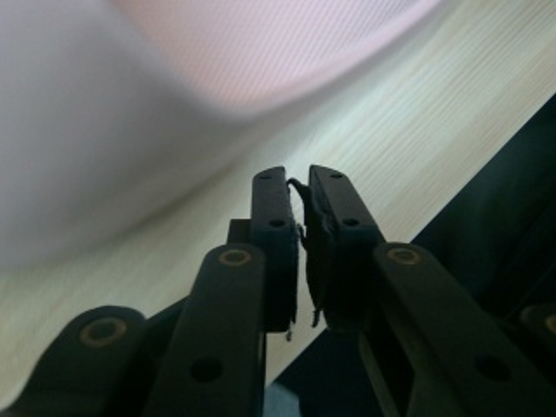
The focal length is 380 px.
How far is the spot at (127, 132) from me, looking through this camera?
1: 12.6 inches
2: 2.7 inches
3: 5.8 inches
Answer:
3
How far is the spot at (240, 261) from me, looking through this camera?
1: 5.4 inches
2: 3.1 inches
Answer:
2
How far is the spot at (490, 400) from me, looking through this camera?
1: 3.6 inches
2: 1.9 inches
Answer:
2
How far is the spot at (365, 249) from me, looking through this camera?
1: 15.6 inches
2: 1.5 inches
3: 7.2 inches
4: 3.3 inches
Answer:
4
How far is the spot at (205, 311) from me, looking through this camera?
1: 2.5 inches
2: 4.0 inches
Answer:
1
